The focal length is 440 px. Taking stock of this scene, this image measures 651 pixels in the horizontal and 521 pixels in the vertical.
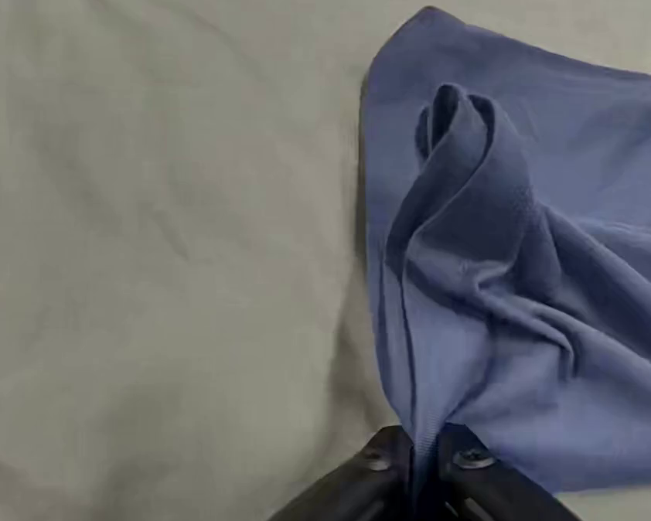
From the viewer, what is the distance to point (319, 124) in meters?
0.210

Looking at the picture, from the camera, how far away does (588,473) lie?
127mm

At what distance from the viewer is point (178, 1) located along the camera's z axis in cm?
26.5

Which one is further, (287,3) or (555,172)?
(287,3)

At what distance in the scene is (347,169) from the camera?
196 mm

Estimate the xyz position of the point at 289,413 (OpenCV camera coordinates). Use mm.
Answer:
(-14, 53, 147)

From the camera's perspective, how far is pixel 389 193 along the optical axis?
0.608 ft

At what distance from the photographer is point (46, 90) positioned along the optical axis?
0.222 meters

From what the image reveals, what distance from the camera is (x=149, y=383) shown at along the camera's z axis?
151 millimetres

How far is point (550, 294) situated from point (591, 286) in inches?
0.79

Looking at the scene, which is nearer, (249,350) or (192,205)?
(249,350)

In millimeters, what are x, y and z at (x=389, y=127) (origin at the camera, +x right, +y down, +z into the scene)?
(30, -64, 204)

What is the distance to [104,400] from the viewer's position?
0.484 ft

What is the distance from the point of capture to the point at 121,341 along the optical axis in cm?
15.8

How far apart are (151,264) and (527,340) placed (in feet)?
0.485

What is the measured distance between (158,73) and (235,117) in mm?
63

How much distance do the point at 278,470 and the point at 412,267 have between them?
9.0cm

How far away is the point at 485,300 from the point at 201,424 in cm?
11.2

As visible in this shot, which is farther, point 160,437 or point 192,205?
point 192,205

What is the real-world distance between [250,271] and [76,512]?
11.5 cm

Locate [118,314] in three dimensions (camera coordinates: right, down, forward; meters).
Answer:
(-0.082, 0.022, 0.162)

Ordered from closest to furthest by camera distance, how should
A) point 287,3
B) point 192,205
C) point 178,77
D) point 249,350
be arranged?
point 249,350 < point 192,205 < point 178,77 < point 287,3

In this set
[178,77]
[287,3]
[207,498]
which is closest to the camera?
[207,498]
